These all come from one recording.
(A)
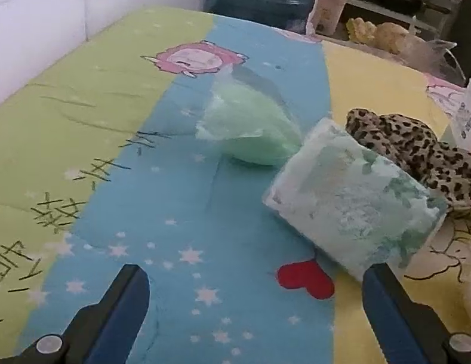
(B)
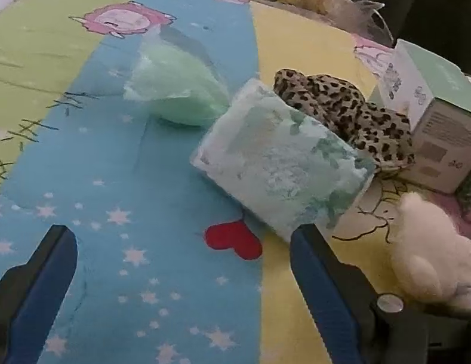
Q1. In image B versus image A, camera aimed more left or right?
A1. right

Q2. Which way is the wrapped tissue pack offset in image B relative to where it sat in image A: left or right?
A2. left

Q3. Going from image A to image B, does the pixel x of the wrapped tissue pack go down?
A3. yes

